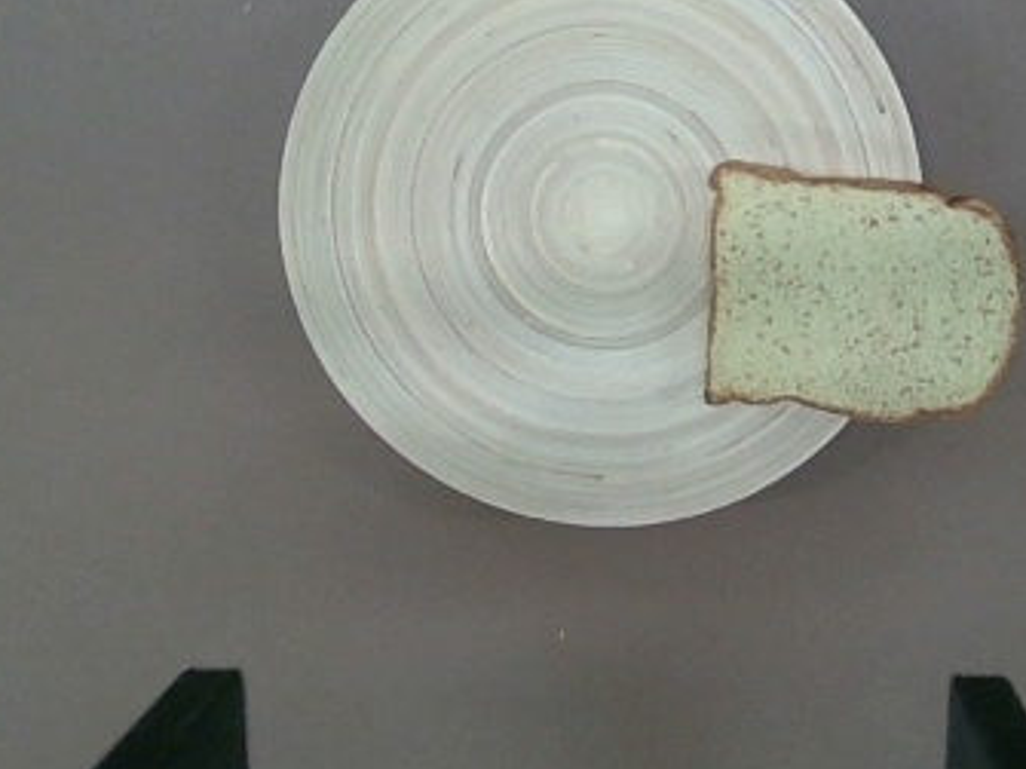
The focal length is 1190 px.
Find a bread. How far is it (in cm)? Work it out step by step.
Location: (868, 295)
Endpoints: (715, 281), (1017, 313)
Apparent size = √((1017 - 715)² + (313 - 281)²) = 304 px
Actual size ≈ 13.6 cm
Distance from the camera = focal length × actual size / apparent size = 1190 × 13.6 / 304 = 53.2 cm
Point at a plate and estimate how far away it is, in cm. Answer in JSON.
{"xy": [522, 111], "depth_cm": 56.1}
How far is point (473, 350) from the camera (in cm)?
58.1
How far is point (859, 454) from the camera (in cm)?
61.0
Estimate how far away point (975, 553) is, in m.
0.620
